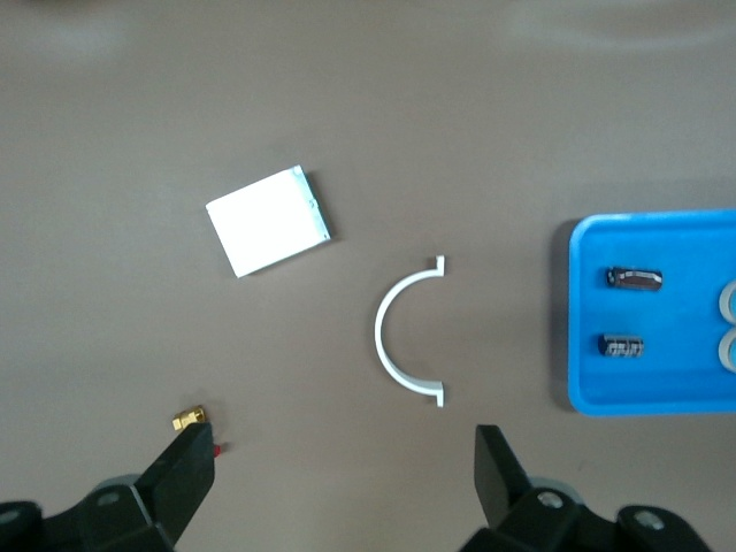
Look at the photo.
How far away does the spot at pixel (299, 398) sit from the point where this was shot? I need it in inches.
Answer:
approx. 24 inches
Could you tell me how far apart the spot at pixel (684, 60) and the spot at pixel (446, 299) really are? I need it in inches.
Answer:
approx. 17 inches
What's the length of the vector from the spot at pixel (614, 255) to the spot at pixel (613, 424)? I need it in inches.
Answer:
approx. 9 inches
need distance the spot at pixel (44, 326) to the spot at pixel (299, 398)
I need it in inches.
Answer:
approx. 15 inches
i need the depth for the spot at pixel (446, 299)
I need it in inches.
Answer:
approx. 24 inches
